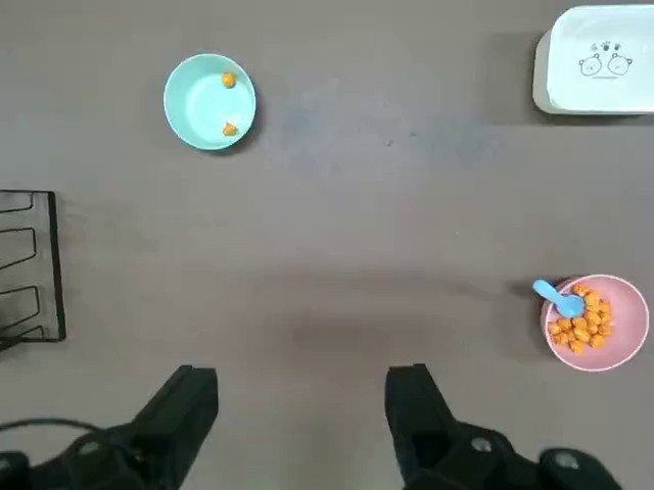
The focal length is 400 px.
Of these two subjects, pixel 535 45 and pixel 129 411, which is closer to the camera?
pixel 535 45

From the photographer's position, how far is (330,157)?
0.552m

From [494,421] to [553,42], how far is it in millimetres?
532

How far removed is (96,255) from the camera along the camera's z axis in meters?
0.580

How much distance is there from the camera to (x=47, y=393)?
61.4 centimetres

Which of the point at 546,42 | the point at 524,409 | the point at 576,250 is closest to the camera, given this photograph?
the point at 546,42

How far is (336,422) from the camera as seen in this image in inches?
24.06

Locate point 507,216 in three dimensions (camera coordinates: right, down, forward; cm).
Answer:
(25.2, -4.6, 56.0)

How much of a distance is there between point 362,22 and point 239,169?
258 mm

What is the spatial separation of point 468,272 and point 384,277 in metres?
0.122

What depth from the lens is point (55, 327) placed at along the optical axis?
594mm

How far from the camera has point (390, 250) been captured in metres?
0.570

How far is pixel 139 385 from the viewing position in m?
0.609

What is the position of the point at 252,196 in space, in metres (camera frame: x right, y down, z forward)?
(-0.110, -0.075, 0.562)

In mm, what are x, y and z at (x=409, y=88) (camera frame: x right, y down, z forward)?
(108, -220, 537)

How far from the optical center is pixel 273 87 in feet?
1.772

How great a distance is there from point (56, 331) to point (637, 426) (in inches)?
35.33

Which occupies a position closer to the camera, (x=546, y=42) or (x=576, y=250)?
(x=546, y=42)

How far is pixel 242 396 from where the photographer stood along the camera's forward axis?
608mm

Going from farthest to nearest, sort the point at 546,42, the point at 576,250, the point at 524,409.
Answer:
1. the point at 524,409
2. the point at 576,250
3. the point at 546,42

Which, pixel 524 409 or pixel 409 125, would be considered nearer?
pixel 409 125

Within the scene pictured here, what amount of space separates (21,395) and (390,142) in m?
0.686

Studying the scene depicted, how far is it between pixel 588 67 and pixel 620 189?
0.186 metres
